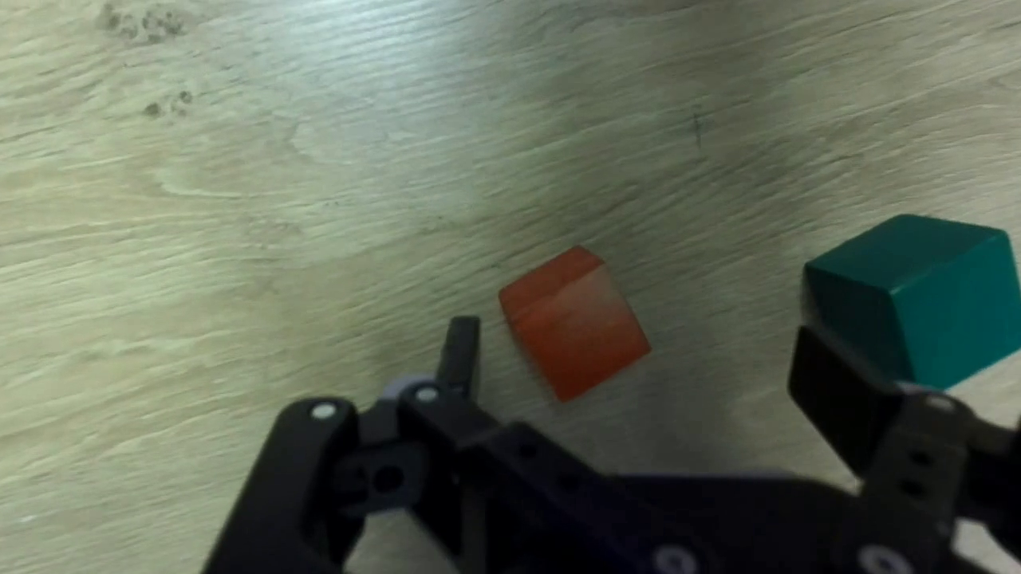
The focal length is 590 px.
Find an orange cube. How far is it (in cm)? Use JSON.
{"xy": [577, 332], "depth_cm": 20.3}
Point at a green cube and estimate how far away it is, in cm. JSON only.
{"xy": [958, 298], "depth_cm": 21.5}
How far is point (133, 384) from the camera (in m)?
0.223
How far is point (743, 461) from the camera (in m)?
0.277
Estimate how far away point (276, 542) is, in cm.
8.3
